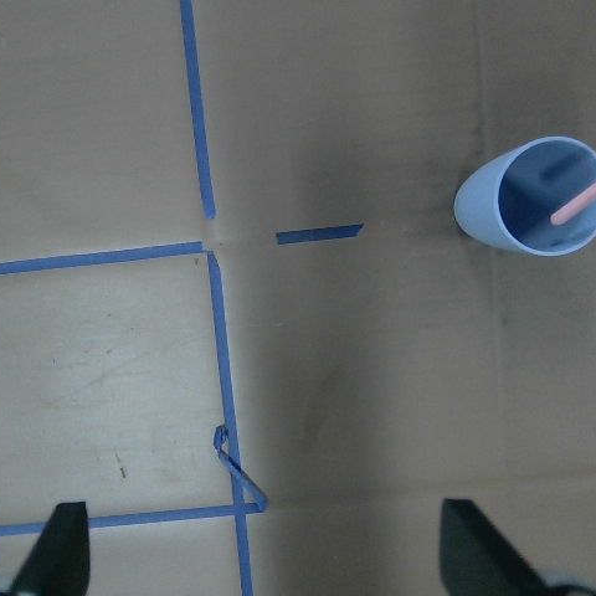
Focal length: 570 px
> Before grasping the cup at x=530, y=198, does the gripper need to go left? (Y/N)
N
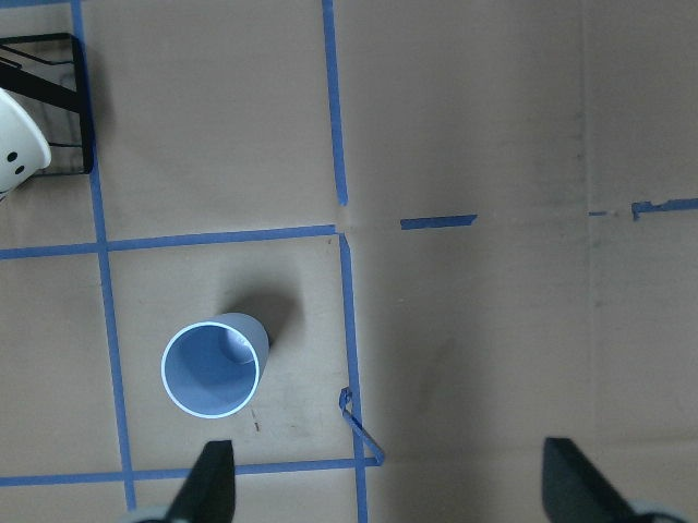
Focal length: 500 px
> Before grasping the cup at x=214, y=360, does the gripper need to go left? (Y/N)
Y
